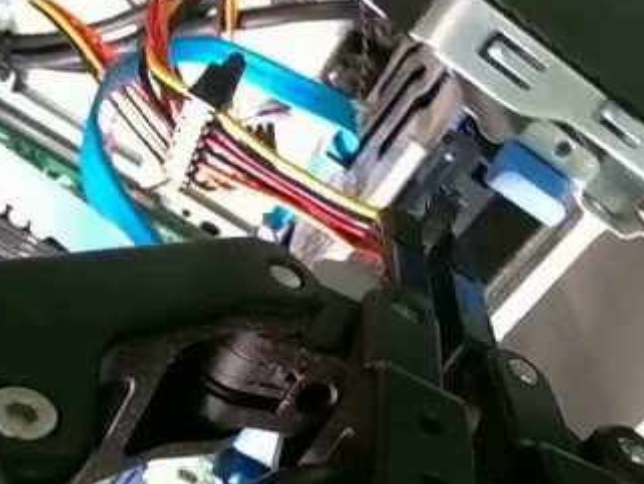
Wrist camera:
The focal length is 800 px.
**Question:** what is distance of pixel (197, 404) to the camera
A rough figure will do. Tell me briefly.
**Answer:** Looks like 11 centimetres.

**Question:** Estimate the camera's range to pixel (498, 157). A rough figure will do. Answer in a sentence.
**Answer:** The depth is 16 centimetres.

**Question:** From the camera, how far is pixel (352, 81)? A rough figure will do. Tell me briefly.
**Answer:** Somewhere near 28 centimetres.

